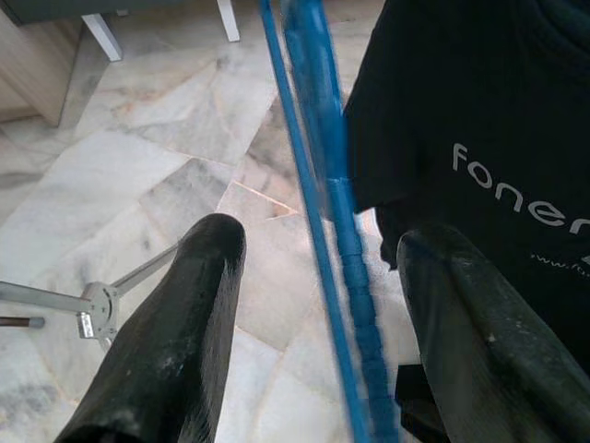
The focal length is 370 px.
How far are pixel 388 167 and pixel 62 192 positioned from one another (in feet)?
3.124

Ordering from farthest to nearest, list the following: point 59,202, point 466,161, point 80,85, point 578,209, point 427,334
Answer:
1. point 80,85
2. point 59,202
3. point 466,161
4. point 578,209
5. point 427,334

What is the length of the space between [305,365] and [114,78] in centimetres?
104.4

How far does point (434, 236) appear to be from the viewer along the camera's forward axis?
0.086m

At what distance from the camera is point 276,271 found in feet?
2.799

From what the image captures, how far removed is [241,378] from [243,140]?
610mm

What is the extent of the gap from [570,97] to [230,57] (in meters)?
1.121

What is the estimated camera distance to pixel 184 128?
1.056 m

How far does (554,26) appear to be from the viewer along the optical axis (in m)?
0.189

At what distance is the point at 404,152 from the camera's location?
0.368m

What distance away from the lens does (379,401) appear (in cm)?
7.9

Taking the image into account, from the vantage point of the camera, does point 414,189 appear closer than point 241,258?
No

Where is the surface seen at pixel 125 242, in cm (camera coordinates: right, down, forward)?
(-42.1, 4.4, 91.6)

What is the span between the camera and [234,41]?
3.903 feet

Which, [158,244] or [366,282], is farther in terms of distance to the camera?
[158,244]

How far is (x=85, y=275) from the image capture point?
88.7 cm

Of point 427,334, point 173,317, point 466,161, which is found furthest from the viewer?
point 466,161

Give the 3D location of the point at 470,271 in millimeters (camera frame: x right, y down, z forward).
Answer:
(34, 9, 71)

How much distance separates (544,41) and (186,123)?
0.996 metres

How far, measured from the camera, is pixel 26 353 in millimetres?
821

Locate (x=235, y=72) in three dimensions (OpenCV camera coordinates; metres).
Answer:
(-0.182, -0.470, 1.133)

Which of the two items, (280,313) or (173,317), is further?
(280,313)

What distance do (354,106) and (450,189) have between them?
0.412ft
